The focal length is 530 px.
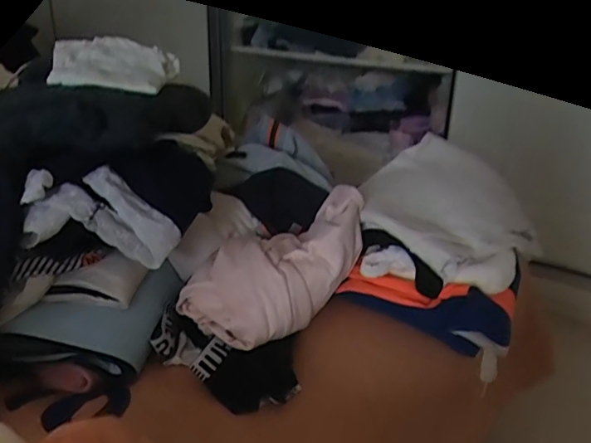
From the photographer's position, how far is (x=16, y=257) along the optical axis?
1.817 ft

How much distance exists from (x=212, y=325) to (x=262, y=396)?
0.296 ft

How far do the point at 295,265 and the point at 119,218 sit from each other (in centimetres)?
19.4

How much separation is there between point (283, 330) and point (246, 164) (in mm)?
336

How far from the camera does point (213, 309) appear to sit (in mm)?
553

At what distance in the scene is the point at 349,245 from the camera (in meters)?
0.617

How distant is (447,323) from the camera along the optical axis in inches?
25.55

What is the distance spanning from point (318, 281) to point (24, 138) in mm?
404

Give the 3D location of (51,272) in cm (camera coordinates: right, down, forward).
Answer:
(-25.8, 5.4, 56.5)

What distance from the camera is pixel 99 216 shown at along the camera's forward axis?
0.556m

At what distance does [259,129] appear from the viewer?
0.871 m

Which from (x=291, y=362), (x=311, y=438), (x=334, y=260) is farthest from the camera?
(x=334, y=260)

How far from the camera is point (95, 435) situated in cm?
31.5

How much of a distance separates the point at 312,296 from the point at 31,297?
0.960 feet

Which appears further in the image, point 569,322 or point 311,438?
point 569,322

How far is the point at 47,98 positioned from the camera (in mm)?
644

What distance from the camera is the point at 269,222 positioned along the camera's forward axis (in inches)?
30.53

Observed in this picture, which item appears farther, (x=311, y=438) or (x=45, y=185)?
(x=45, y=185)

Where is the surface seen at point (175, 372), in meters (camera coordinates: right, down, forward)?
(-0.124, 0.156, 0.552)

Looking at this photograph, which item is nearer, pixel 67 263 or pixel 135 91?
pixel 67 263

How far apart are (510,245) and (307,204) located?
285 mm

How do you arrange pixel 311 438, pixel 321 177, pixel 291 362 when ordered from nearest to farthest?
1. pixel 311 438
2. pixel 291 362
3. pixel 321 177

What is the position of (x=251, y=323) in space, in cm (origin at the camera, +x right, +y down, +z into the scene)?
(-4.5, 10.2, 53.9)
